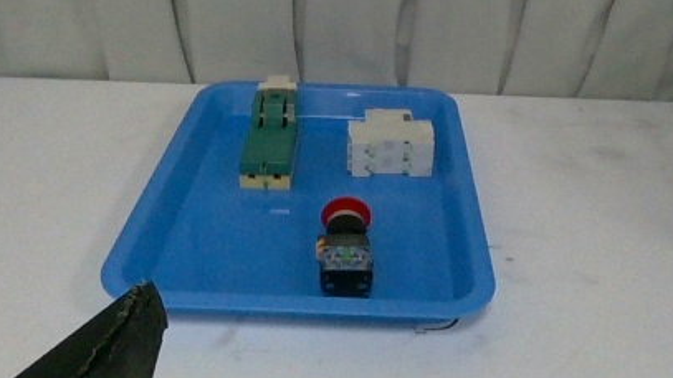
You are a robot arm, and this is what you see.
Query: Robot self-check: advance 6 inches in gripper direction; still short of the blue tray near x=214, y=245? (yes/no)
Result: Yes.
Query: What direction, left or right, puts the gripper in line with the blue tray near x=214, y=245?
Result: Confirmed: left.
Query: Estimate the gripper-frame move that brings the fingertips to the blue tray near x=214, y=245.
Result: It's 4.7 inches left, 9.7 inches down and 12.9 inches forward.
